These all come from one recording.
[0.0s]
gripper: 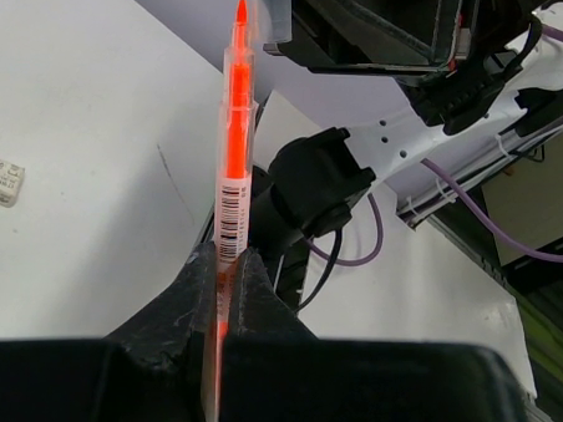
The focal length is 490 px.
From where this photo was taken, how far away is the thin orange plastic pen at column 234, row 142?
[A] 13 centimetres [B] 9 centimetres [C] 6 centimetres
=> [A] 13 centimetres
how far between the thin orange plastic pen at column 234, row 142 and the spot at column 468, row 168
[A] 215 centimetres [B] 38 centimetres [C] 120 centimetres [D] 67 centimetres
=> [D] 67 centimetres
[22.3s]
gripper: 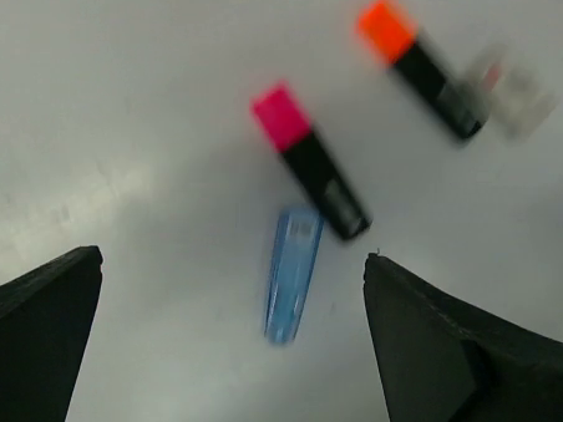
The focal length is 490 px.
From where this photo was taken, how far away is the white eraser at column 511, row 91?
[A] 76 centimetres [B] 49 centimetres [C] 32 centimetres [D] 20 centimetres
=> [C] 32 centimetres
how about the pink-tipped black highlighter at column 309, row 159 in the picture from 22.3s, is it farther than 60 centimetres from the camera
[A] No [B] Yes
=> [A] No
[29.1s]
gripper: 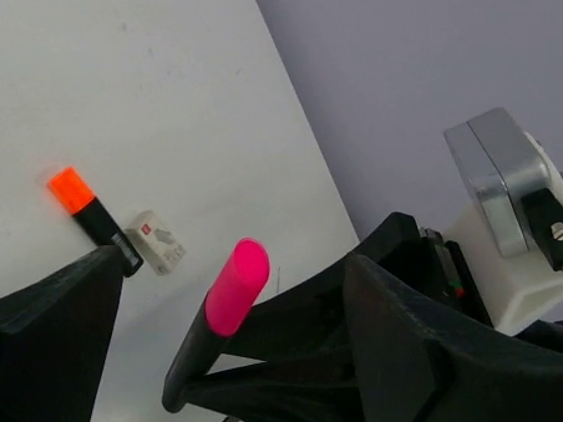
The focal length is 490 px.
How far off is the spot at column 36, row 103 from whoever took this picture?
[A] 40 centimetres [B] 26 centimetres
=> [A] 40 centimetres
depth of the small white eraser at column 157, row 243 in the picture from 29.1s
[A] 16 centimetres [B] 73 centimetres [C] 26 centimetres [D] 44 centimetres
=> [D] 44 centimetres
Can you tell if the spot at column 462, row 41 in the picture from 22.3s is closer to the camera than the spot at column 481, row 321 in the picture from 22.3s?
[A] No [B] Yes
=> [A] No
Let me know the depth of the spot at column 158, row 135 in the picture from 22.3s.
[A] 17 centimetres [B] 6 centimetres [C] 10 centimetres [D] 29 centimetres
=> [D] 29 centimetres
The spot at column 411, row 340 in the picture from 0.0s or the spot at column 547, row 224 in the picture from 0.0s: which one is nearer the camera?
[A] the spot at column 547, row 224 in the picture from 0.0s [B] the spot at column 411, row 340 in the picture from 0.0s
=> [B] the spot at column 411, row 340 in the picture from 0.0s
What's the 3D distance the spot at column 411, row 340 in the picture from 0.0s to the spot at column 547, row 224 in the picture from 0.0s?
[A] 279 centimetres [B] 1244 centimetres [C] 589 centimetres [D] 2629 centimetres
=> [A] 279 centimetres
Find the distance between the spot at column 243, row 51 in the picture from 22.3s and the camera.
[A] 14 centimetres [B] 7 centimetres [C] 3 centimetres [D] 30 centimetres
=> [D] 30 centimetres
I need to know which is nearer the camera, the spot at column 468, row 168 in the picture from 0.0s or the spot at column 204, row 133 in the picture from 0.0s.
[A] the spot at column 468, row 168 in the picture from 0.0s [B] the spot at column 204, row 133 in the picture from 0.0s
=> [B] the spot at column 204, row 133 in the picture from 0.0s
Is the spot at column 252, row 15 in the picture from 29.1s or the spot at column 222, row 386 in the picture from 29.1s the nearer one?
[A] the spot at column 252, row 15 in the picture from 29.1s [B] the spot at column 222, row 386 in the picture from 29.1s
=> [B] the spot at column 222, row 386 in the picture from 29.1s
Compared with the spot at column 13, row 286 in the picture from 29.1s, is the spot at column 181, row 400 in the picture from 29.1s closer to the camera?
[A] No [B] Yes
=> [B] Yes
